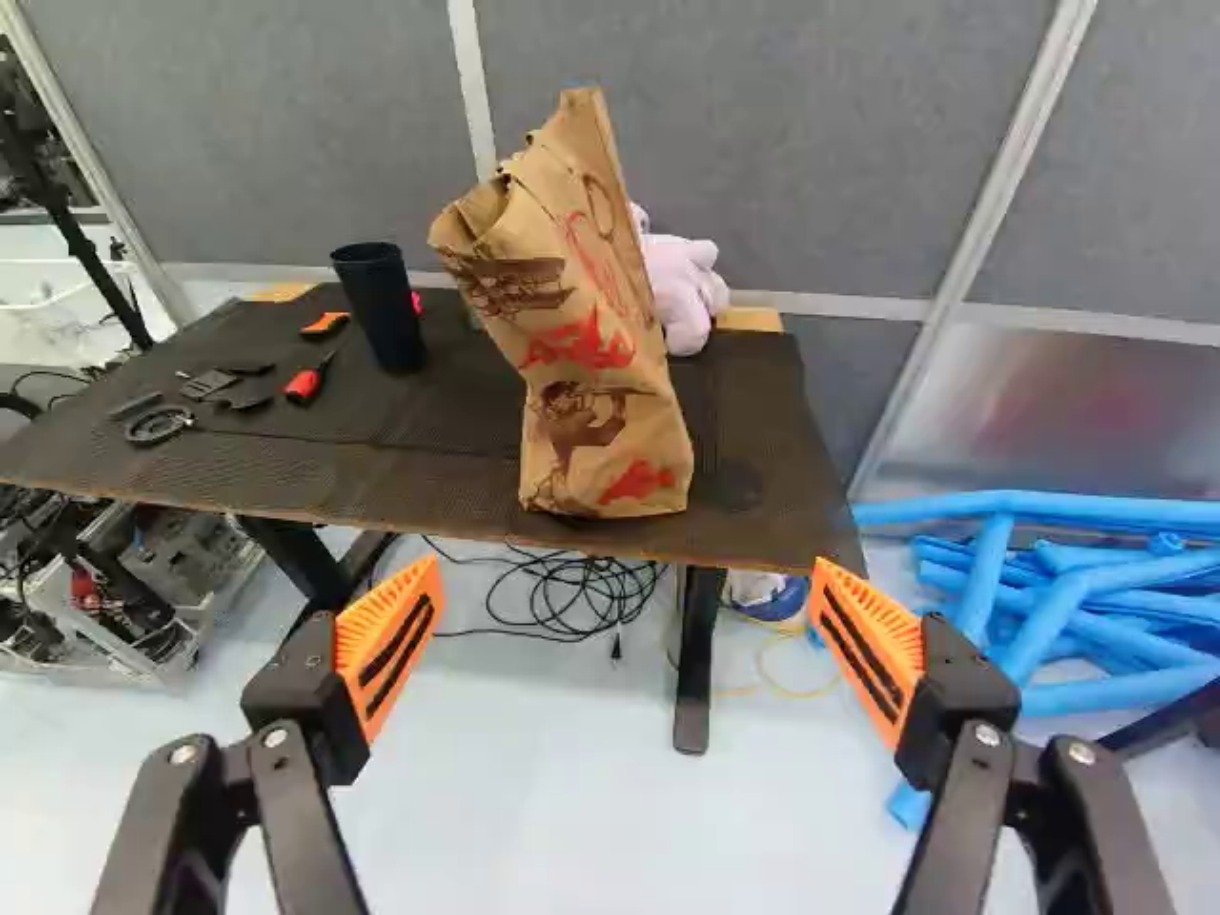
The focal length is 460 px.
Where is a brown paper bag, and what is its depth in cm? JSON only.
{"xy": [540, 246], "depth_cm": 27.3}
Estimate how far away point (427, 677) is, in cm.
101.2
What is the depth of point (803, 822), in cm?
82.4
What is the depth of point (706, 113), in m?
0.750
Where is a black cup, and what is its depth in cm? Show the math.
Position in the image: (370, 267)
Edges: (356, 314), (411, 299)
Apparent span = sqrt((411 - 356)**2 + (314 - 299)**2) = 57 px
Actual span ~ 7.6 cm
Depth = focal length * actual span / apparent span = 460 * 7.6 / 57 = 61.3 cm
